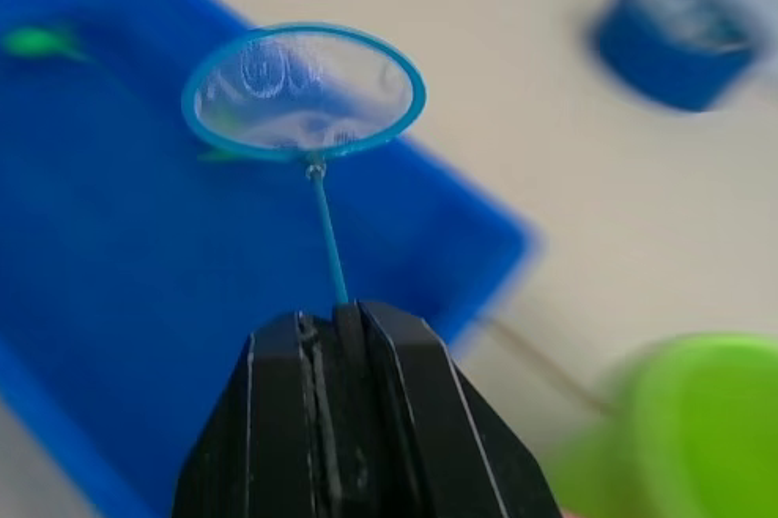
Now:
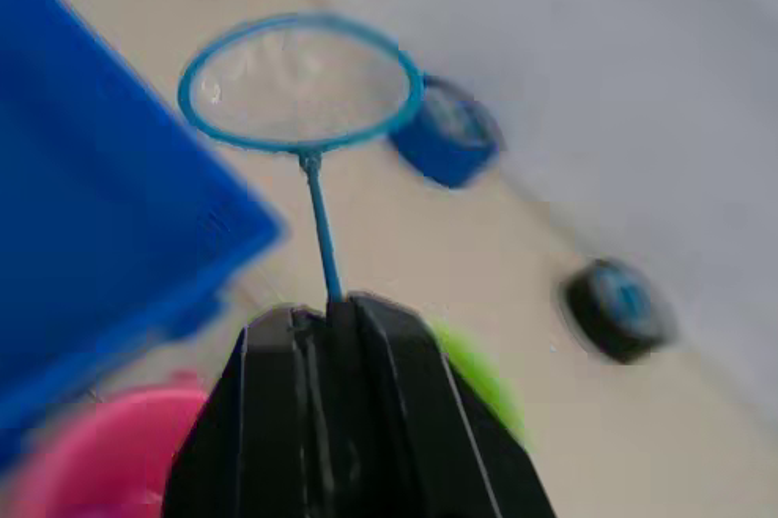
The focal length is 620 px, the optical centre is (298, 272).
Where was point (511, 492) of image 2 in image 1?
on the gripper
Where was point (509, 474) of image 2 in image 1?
on the gripper
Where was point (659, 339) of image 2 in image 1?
out of view
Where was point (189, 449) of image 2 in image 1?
on the gripper
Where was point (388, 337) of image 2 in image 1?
on the gripper
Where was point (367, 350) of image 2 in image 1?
on the gripper
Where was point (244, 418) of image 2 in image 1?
on the gripper
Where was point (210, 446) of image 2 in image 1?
on the gripper
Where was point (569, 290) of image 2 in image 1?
out of view
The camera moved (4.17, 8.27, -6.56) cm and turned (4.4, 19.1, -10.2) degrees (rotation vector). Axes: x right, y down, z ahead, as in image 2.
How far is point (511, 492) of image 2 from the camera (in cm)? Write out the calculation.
Same point in image 1: it moves with the camera, so can't triangulate
Depth by eye ~ 6.0 cm
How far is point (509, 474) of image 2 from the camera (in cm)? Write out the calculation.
Same point in image 1: it moves with the camera, so can't triangulate
Depth by eye ~ 6.1 cm
